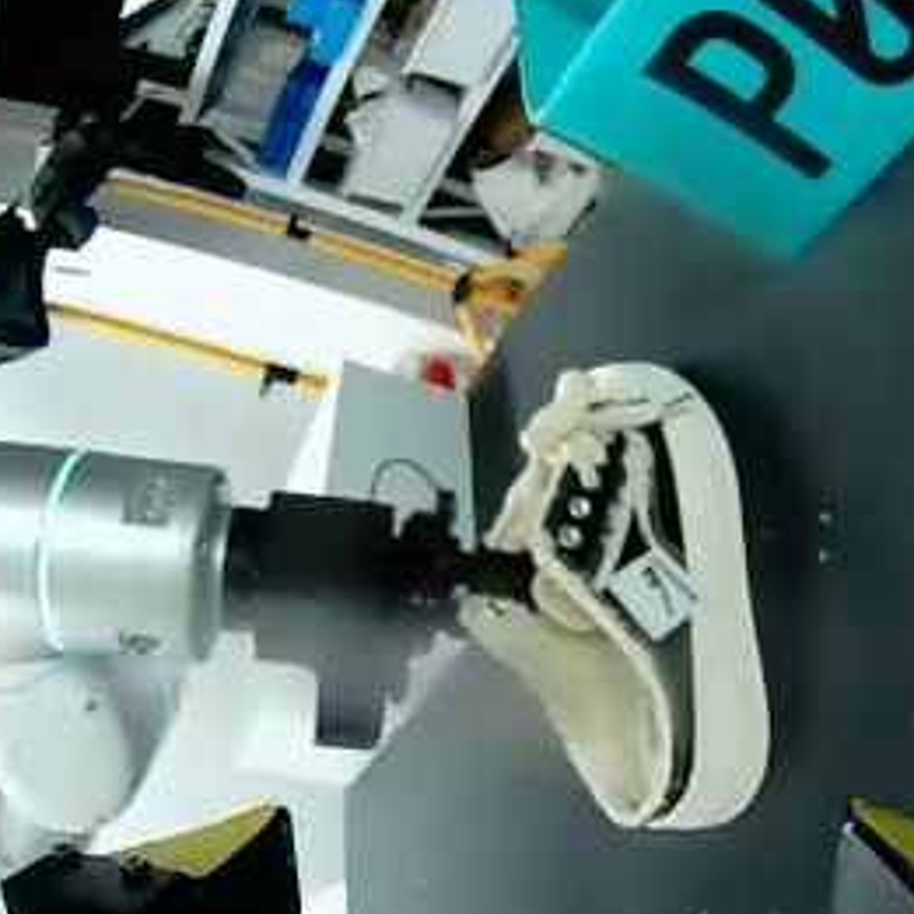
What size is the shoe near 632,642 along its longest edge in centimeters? About 21.1 cm.
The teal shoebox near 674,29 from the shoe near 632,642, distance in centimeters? About 25.9 cm.
